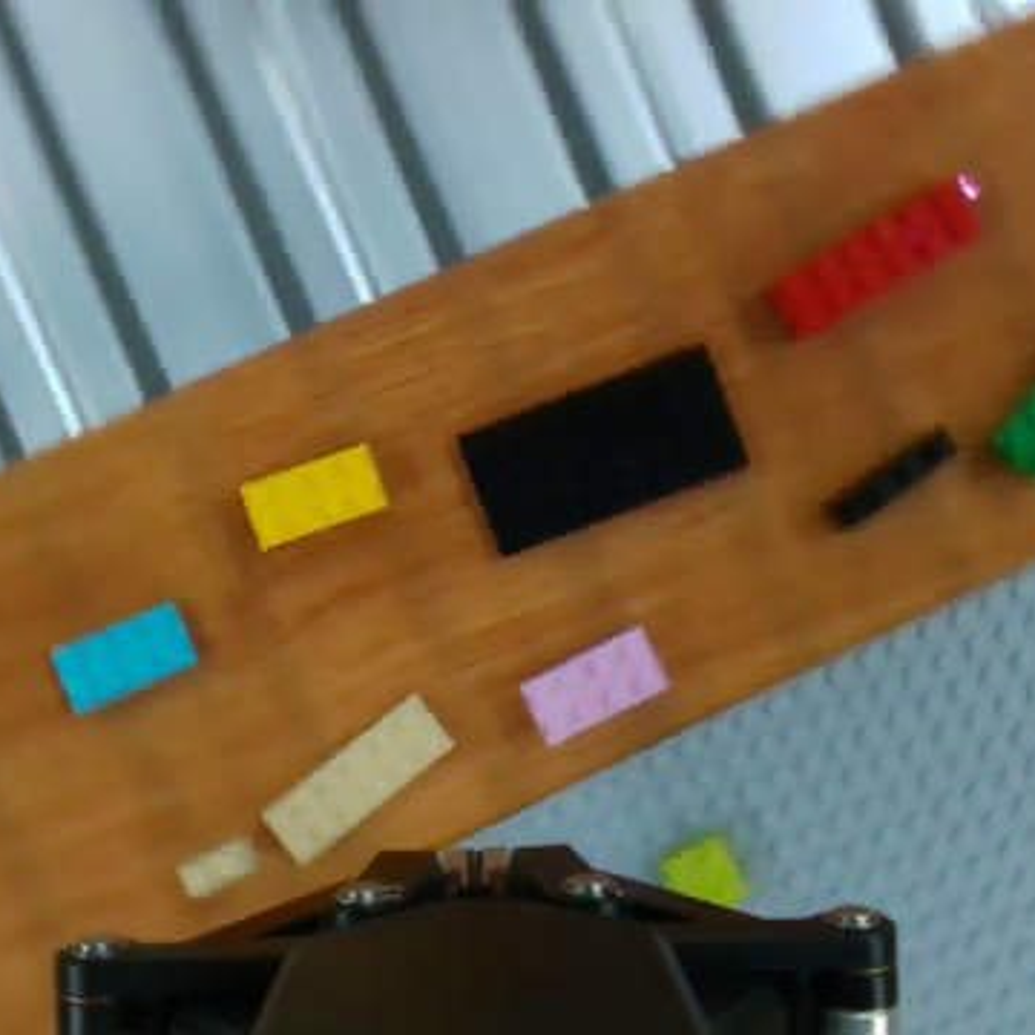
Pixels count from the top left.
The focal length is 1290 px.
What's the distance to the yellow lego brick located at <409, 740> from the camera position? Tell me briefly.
Close to 312 mm.
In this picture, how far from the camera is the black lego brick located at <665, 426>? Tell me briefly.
The camera is 307 mm from the black lego brick located at <665, 426>.
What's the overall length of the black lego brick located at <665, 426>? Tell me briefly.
Best guess, 63 mm.
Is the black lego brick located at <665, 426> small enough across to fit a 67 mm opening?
yes
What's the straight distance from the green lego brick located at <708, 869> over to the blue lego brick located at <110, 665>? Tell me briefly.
Around 151 mm, point to point.
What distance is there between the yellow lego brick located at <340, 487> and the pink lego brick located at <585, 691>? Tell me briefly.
That's roughly 76 mm.
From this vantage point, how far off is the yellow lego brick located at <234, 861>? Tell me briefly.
Close to 317 mm.
